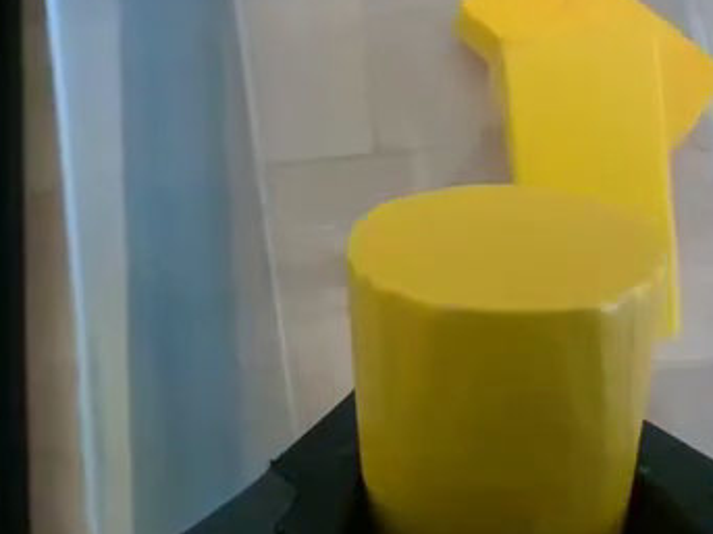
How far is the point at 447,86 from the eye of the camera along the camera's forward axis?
0.177 metres

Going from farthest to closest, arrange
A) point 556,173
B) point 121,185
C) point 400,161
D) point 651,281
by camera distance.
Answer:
1. point 400,161
2. point 121,185
3. point 556,173
4. point 651,281

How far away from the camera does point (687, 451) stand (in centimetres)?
7.6

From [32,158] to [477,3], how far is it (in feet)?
0.400

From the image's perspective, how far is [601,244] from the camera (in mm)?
64

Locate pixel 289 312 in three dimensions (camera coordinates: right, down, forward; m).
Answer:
(-0.016, 0.012, 0.170)

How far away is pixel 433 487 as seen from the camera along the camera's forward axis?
64 millimetres

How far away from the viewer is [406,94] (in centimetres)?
17.7

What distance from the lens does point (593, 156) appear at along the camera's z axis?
12.8 centimetres

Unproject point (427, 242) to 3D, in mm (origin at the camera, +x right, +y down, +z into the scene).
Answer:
(7, -2, 66)

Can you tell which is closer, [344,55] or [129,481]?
[129,481]

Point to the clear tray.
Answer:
[154, 233]

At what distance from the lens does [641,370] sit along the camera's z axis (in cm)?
6.1

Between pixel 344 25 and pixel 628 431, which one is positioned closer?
pixel 628 431

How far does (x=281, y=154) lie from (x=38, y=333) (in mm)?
78

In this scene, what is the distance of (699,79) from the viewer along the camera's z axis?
0.147 metres

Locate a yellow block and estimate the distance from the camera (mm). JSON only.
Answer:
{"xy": [506, 366], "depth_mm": 56}

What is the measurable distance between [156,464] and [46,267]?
70 mm
